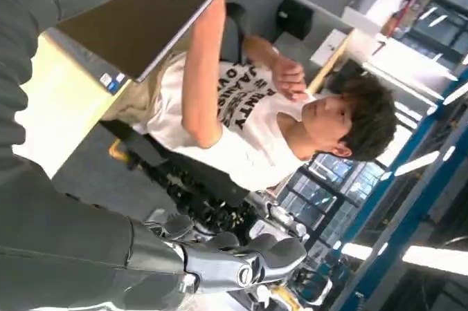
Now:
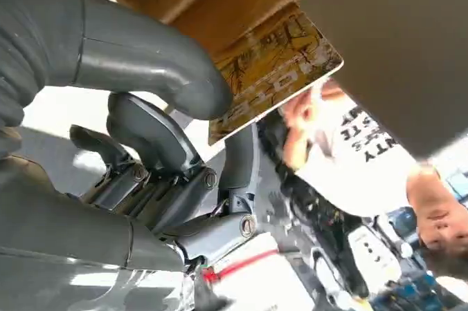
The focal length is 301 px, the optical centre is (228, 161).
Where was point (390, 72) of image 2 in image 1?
[113, 24]
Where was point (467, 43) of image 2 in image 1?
out of view
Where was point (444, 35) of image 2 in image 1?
out of view
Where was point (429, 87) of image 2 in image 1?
[138, 26]
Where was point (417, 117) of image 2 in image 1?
[132, 50]
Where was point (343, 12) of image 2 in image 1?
out of view
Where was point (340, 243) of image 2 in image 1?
[246, 242]
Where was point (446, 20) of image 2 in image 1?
out of view
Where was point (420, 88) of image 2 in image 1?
[133, 29]
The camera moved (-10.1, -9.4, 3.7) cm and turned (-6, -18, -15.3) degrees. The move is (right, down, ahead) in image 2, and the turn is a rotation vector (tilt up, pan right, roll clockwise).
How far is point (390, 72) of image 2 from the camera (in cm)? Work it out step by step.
Same point in image 1: (113, 24)
Lens distortion: small
Without the rotation = (113, 24) rotated by (6, 18, 15.3) degrees = (252, -22)
Disparity in x = 252 - 390 = -138 px
Pixels from centre = 252 - 228 = 24 px
Depth = (focal length * move right - pixels from centre * move ahead) / disparity = (301 * (-10.1) - 24 * 3.7) / (-138) = (-3040.1 - 88.8) / (-138) = -3128.9 / (-138) = 22.7 cm
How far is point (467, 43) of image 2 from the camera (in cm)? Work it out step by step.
Same point in image 1: out of view, so can't triangulate
Estimated depth ~ 20.6 cm
